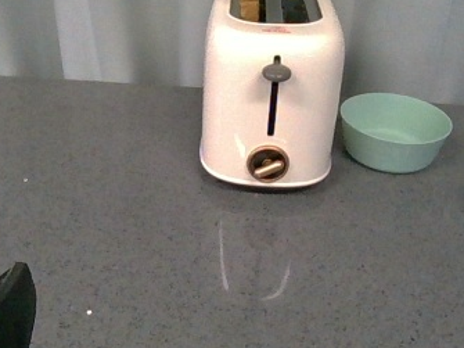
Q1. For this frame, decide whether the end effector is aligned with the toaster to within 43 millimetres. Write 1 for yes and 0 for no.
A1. 0

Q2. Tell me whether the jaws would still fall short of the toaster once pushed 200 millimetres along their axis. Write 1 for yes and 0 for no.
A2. 1

